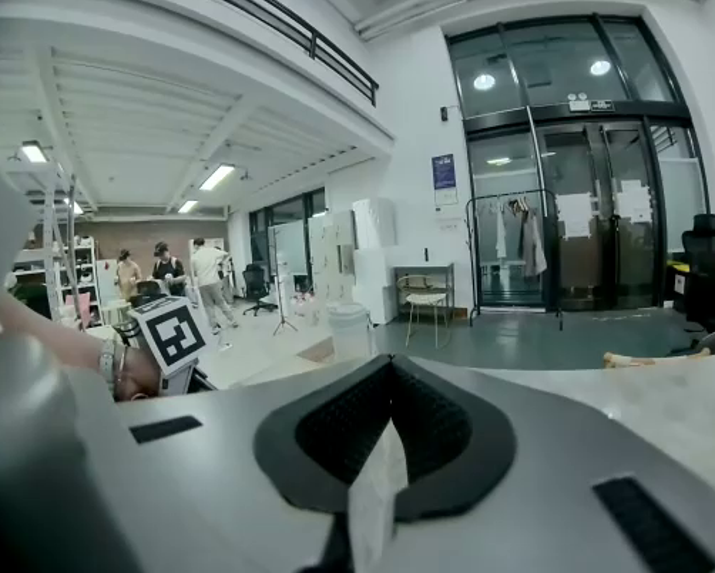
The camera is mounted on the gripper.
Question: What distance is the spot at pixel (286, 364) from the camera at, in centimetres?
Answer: 45.4

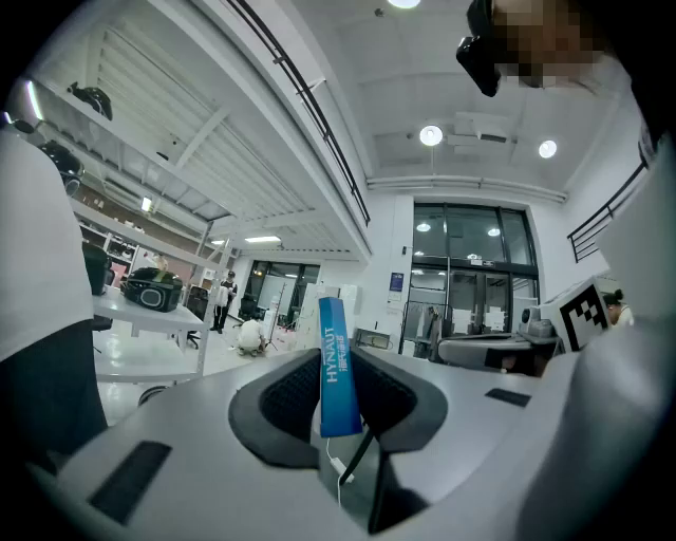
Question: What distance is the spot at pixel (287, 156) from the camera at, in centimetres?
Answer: 132.8

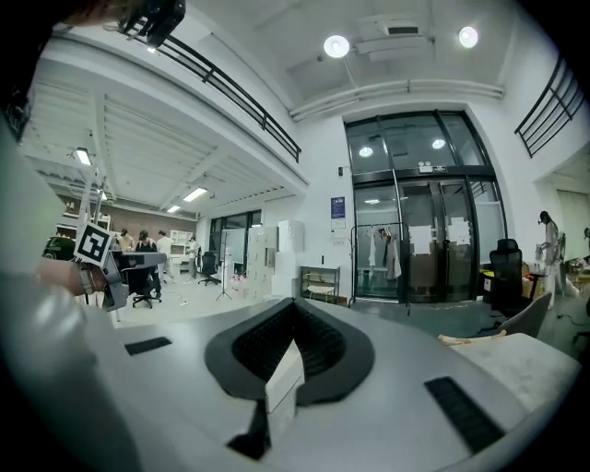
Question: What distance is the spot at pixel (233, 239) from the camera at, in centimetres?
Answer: 450.7

